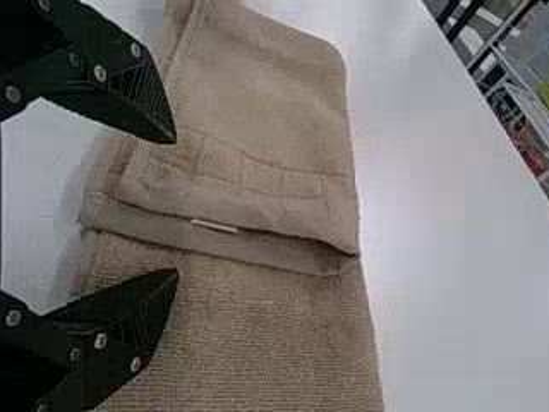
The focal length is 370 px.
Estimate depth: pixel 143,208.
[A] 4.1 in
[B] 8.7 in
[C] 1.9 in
[B]
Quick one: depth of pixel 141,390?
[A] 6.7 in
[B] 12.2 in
[A]
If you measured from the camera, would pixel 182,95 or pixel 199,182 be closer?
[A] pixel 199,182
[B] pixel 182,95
[A]
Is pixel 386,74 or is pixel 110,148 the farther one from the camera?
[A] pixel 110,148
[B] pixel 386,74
[B]
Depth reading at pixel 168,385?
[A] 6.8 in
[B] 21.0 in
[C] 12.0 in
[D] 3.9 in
[A]
